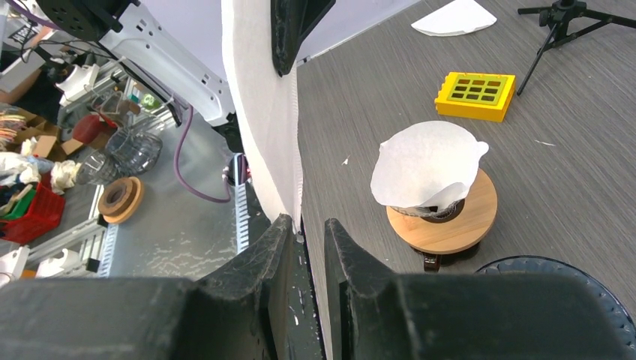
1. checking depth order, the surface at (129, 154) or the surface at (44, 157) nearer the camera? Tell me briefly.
The surface at (129, 154) is closest.
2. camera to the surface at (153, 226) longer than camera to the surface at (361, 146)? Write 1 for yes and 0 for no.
1
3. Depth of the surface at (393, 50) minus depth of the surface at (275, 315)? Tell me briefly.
by 57cm
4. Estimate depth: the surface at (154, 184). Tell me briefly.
79cm from the camera.
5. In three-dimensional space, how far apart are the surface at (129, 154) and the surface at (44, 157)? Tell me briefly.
The distance is about 285cm.
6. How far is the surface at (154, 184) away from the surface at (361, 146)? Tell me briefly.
Somewhere around 52cm.
